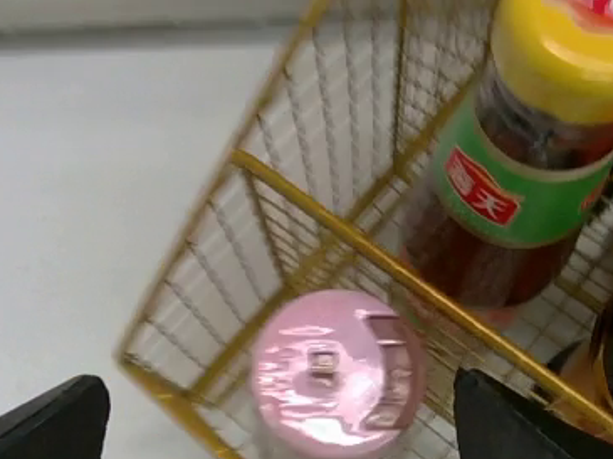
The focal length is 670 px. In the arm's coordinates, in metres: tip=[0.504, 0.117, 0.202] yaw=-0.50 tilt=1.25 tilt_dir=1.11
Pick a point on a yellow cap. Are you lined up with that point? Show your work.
Yellow cap: at (595, 26)
Going straight down, the gripper lands at: (296, 413)
Error right in the image ~ 0.062 m
Error up in the image ~ 0.047 m
Image right, in the arm's axes = (cos(yaw), sin(yaw)) = (cos(-0.50), sin(-0.50)) = (0.878, -0.479)
Image up, in the arm's axes = (-sin(yaw), cos(yaw)) = (0.479, 0.878)
Move = error right * image right + error up * image up = 0.062 * (0.878, -0.479) + 0.047 * (0.479, 0.878) = (0.077, 0.012) m
Target = tip + move = (0.504, 0.117) + (0.077, 0.012) = (0.581, 0.129) m
Length of the move = sqrt(0.077**2 + 0.012**2) = 0.078 m
Lined up (within 0.02 m)? 0.078 >= 0.02, so no
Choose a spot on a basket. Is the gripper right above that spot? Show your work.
Basket: at (286, 190)
Going straight down, the gripper lands at: (296, 413)
Error right in the image ~ -0.001 m
Error up in the image ~ 0.060 m
Image right, in the arm's axes = (cos(yaw), sin(yaw)) = (cos(-0.50), sin(-0.50)) = (0.878, -0.479)
Image up, in the arm's axes = (-sin(yaw), cos(yaw)) = (0.479, 0.878)
Move = error right * image right + error up * image up = -0.001 * (0.878, -0.479) + 0.060 * (0.479, 0.878) = (0.028, 0.053) m
Target = tip + move = (0.504, 0.117) + (0.028, 0.053) = (0.532, 0.170) m
Length of the move = sqrt(0.028**2 + 0.053**2) = 0.060 m
Lined up (within 0.02 m)? 0.060 >= 0.02, so no
